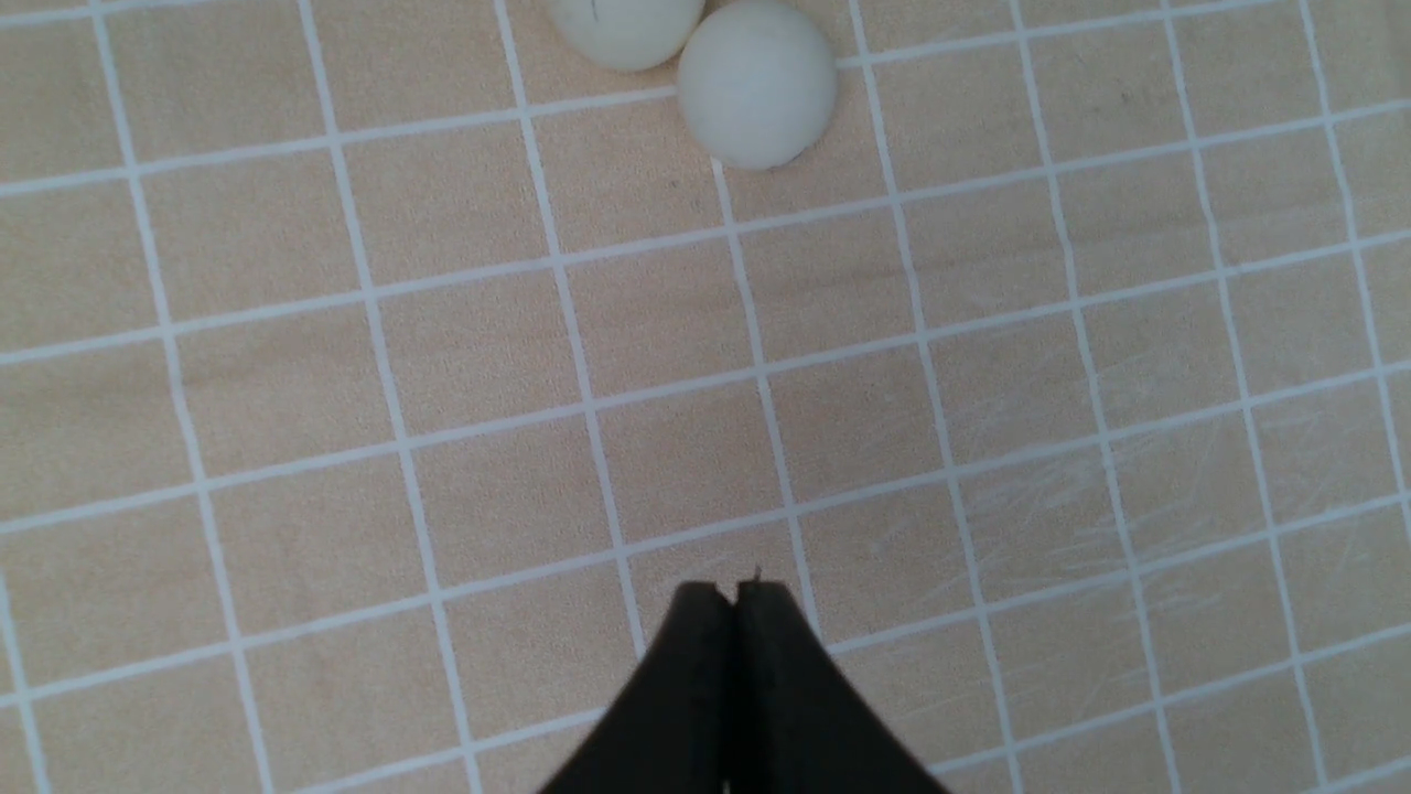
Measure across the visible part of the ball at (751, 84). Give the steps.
Physical size ≈ 3.9 cm
Edges: (678, 84), (837, 84)
Size in the image = 837 - 678 = 159 px
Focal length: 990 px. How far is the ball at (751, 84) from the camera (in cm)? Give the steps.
Distance from the camera = focal length * physical size / size in the image = 990 * 3.9 / 159 = 24.3 cm
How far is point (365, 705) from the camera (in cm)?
24.7
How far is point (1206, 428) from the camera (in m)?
0.293
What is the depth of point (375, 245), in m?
0.250
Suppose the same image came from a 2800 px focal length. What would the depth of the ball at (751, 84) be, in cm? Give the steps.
Distance from the camera = focal length * physical size / size in the image = 2800 * 3.9 / 159 = 68.7 cm
